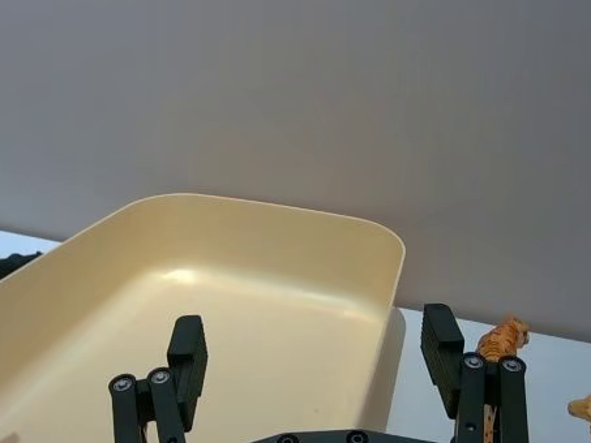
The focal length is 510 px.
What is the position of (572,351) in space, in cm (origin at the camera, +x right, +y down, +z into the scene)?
(22.9, 10.7, 41.7)

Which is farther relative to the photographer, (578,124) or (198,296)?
(198,296)

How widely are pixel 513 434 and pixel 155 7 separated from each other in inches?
16.17

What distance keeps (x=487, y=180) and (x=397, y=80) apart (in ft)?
0.349

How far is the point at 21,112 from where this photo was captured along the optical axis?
1.659 feet

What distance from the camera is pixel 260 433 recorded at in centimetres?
34.1

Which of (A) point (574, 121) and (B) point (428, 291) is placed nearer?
(A) point (574, 121)

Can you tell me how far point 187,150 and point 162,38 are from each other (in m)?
0.099

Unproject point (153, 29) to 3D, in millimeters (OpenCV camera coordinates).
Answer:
(-120, -162, 430)

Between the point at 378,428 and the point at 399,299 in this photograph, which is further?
the point at 399,299

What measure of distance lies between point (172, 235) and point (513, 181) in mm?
302

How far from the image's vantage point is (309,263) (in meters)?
0.460

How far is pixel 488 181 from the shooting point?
1.318 ft

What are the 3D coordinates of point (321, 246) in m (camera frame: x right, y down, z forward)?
(0.023, 0.022, 0.451)

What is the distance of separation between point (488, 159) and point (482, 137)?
1.9cm

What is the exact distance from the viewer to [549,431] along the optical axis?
34.7cm

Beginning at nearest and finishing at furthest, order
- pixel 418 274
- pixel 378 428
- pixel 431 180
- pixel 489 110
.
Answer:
pixel 378 428 < pixel 489 110 < pixel 431 180 < pixel 418 274

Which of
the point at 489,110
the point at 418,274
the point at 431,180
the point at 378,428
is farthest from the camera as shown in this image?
the point at 418,274

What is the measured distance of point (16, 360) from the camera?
36.4 centimetres

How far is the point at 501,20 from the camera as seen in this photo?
1.158 ft

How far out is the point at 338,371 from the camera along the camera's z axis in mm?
388

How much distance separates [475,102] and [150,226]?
11.74 inches

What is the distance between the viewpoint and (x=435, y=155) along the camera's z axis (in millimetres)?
406
